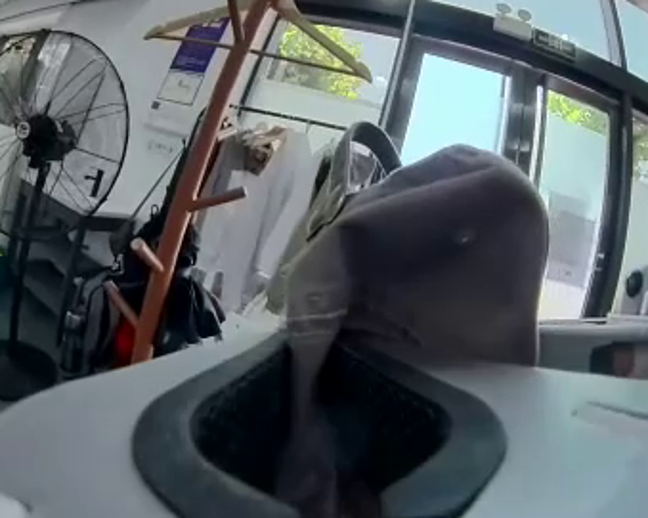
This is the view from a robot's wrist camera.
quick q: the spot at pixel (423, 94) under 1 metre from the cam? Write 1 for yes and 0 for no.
0
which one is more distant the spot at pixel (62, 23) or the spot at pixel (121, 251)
The spot at pixel (62, 23).
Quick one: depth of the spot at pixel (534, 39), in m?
1.28 metres.
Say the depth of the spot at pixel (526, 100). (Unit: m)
1.41 metres.
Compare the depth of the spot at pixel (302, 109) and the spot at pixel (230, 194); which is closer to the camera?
The spot at pixel (230, 194).
